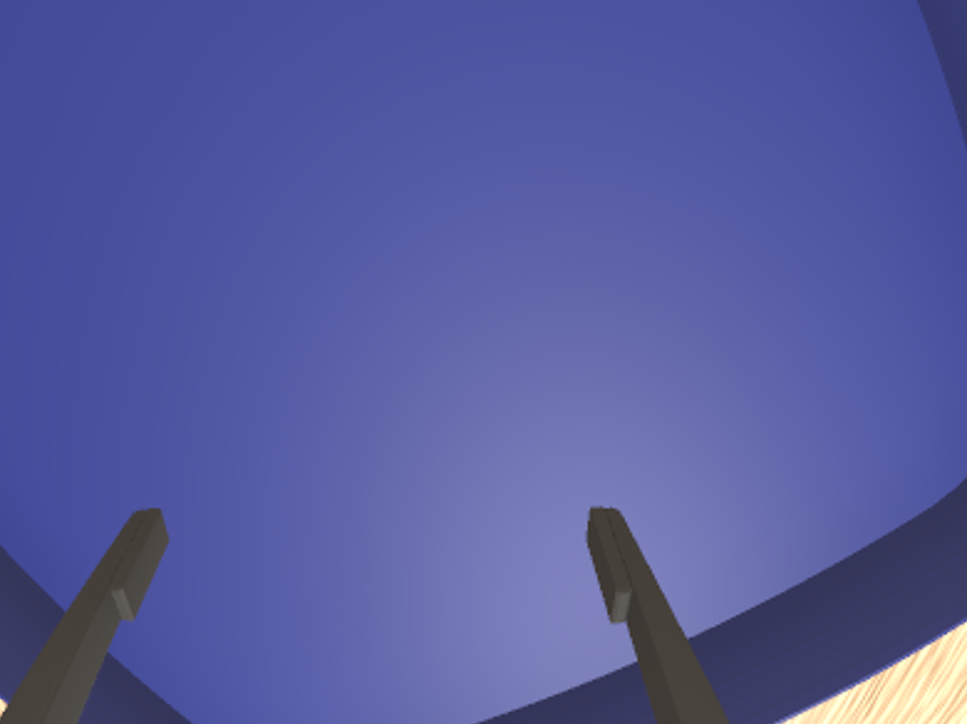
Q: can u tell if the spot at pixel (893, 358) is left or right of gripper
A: right
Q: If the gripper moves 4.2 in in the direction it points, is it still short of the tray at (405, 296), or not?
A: no
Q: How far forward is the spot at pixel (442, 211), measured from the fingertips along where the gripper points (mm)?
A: 69
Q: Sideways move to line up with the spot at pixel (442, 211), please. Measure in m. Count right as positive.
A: +0.013
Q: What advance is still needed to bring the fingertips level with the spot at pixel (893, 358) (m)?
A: 0.065
